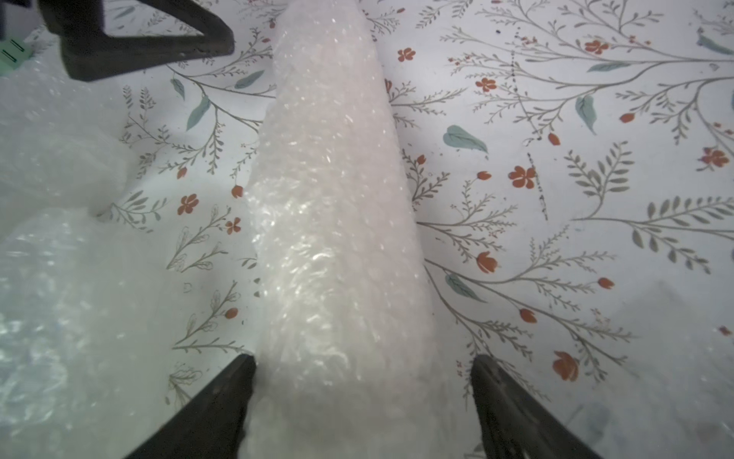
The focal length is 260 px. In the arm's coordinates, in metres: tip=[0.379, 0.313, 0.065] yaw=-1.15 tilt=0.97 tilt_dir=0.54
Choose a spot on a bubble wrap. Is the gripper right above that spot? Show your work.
Bubble wrap: pixel (317, 147)
Where the gripper would land: (378, 372)
Gap right in the picture ≈ -0.020 m
Gap up in the picture ≈ 0.086 m
Picture right, in the arm's axes = (cos(yaw), sin(yaw)) = (cos(-1.15), sin(-1.15)) = (0.408, -0.913)
Picture up, in the arm's axes = (-sin(yaw), cos(yaw)) = (0.913, 0.408)
Move = gap right × picture right + gap up × picture up = -0.020 × (0.408, -0.913) + 0.086 × (0.913, 0.408) = (0.070, 0.053) m
Goal = tip + move = (0.379, 0.313) + (0.070, 0.053) = (0.449, 0.366) m
Length of the move = √(0.070² + 0.053²) = 0.088 m
Lined up (within 0.02 m)? 0.088 ≥ 0.02, so no
